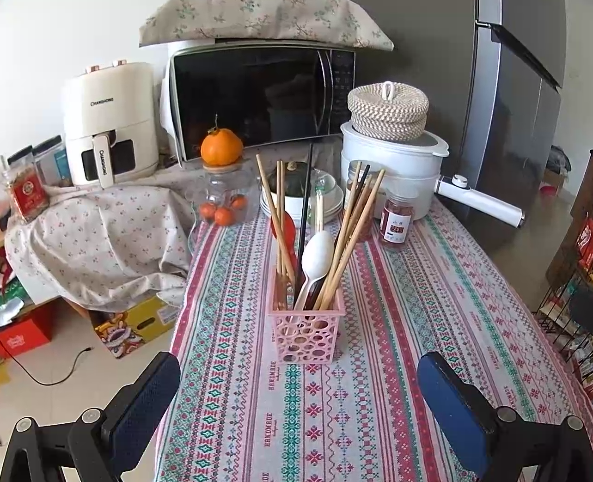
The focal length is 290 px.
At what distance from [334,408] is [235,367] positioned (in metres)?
0.13

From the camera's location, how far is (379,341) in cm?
34.8

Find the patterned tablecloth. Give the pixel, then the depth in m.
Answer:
[355,424], 0.255 m

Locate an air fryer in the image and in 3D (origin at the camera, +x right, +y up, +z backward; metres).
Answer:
(108,123), at (-0.403, 0.267, -0.478)

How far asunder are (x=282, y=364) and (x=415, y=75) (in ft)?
2.63

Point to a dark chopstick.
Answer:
(305, 202)

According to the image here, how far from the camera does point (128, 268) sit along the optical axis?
59.8cm

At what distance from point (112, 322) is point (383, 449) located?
656mm

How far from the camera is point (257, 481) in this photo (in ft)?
0.66

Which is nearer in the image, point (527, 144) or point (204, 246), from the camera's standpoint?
point (204, 246)

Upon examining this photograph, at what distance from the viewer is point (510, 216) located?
465mm

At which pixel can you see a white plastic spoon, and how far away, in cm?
(317, 257), 29.6 cm

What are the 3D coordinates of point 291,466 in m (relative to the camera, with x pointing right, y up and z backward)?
(-0.006, -0.223, -0.216)

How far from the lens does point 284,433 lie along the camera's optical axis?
24.8 cm

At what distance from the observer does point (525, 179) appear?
0.85 metres

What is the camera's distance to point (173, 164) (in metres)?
0.65

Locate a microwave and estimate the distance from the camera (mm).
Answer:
[258,100], 588 mm

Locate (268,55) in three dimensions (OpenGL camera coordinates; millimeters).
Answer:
(-62, 415, -532)

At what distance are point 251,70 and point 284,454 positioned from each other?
2.207ft

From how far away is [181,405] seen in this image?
0.27 metres

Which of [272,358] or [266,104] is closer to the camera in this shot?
[272,358]

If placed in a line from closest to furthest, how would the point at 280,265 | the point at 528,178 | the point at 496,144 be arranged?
1. the point at 280,265
2. the point at 496,144
3. the point at 528,178

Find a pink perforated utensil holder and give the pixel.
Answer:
(307, 331)
